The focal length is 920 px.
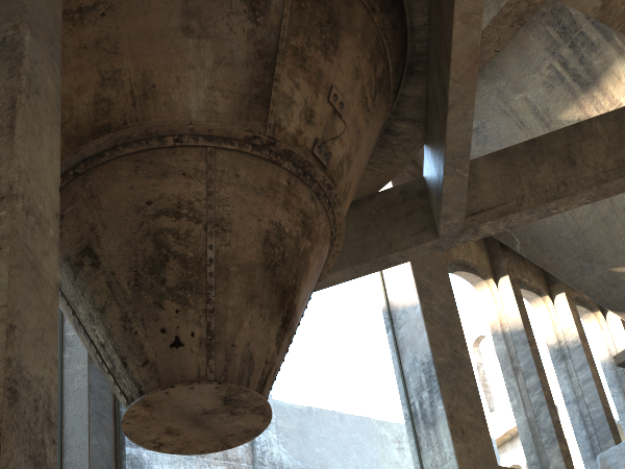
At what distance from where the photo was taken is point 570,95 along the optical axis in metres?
10.5

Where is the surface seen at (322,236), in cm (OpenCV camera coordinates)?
(6, 1, 550)

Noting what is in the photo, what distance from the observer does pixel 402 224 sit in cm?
750

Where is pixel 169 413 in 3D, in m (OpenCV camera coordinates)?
(-0.76, 0.95, 4.78)

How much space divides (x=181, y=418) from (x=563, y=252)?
7203mm

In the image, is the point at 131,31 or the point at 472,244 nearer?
the point at 131,31

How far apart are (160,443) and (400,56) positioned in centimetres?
312

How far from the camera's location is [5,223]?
9.77 feet

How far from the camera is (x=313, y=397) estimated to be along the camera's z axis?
27068 mm

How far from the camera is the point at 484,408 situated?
61692 millimetres

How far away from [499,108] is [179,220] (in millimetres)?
6960

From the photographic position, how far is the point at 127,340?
4780 mm

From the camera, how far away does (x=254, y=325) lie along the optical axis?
4884mm

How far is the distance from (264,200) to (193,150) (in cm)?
46

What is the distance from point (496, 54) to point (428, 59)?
445 cm

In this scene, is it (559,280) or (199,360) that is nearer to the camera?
(199,360)

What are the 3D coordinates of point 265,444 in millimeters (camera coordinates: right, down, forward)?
(-2691, 11968, 51368)

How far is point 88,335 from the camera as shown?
198 inches

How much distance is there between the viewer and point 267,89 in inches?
204

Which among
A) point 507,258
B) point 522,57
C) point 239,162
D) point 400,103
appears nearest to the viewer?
point 239,162

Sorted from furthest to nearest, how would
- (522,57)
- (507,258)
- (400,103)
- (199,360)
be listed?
1. (507,258)
2. (522,57)
3. (400,103)
4. (199,360)

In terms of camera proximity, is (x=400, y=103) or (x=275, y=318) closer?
(x=275, y=318)

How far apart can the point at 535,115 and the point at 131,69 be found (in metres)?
6.77
